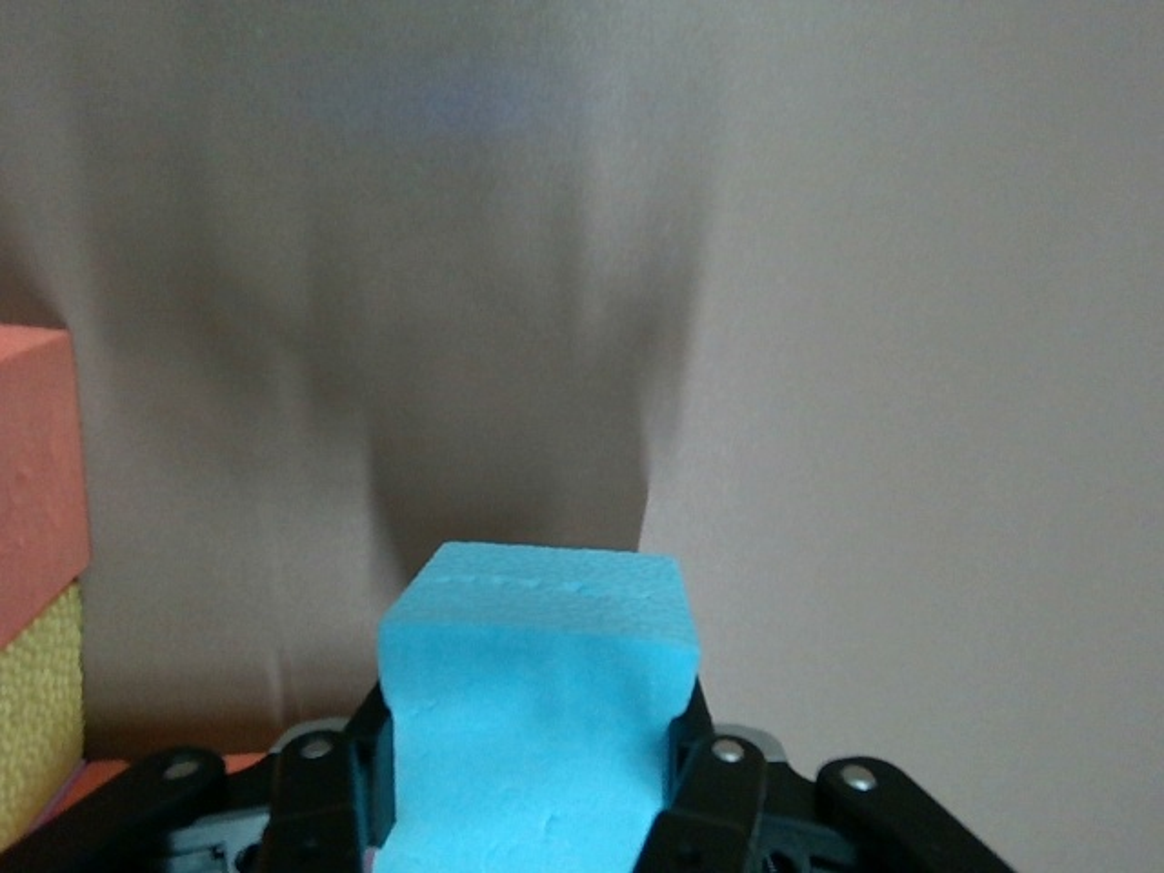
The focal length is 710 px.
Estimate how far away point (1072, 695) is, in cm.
24.6
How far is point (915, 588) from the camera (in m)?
0.221
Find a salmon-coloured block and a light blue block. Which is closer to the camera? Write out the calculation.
Salmon-coloured block: at (42, 473), depth ≈ 15.9 cm
Light blue block: at (539, 664), depth ≈ 12.6 cm
Compare the depths: 12.6 < 15.9
Answer: light blue block
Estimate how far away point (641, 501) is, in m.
0.199
